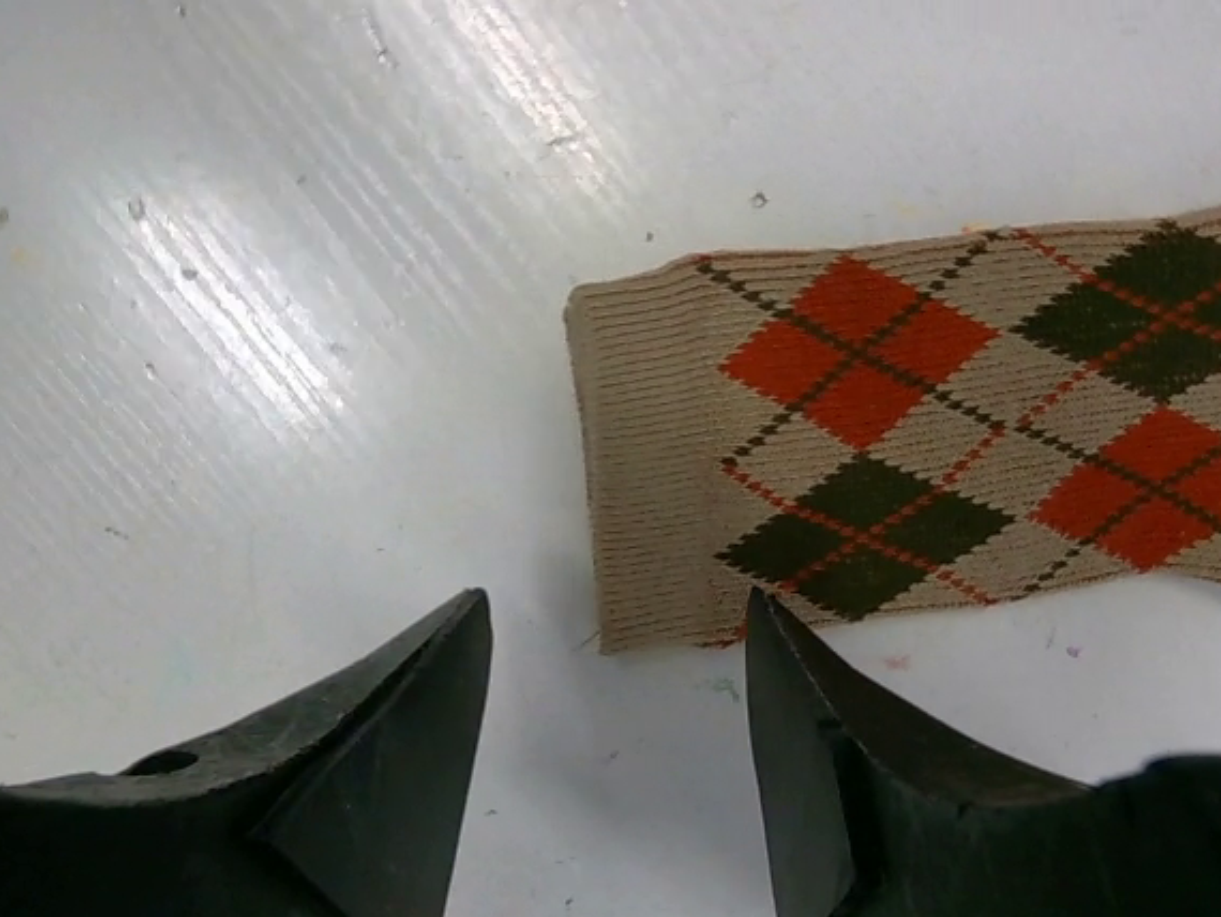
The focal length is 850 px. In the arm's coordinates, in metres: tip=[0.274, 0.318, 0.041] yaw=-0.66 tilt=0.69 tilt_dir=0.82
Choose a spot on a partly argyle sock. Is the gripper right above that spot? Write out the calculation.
Partly argyle sock: at (1010, 412)
Going straight down, the gripper lands at: (612, 579)
Offset right in the image ≈ 0.081 m
Offset up in the image ≈ 0.033 m
Image right, in the arm's axes = (cos(yaw), sin(yaw)) = (cos(-0.66), sin(-0.66)) = (0.790, -0.613)
Image up, in the arm's axes = (-sin(yaw), cos(yaw)) = (0.613, 0.790)
Move = offset right × image right + offset up × image up = 0.081 × (0.790, -0.613) + 0.033 × (0.613, 0.790) = (0.084, -0.024) m
New position = tip + move = (0.274, 0.318) + (0.084, -0.024) = (0.358, 0.294) m
Distance to move = √(0.084² + (-0.024)²) = 0.087 m
Lined up (within 0.02 m)? 0.087 ≥ 0.02, so no
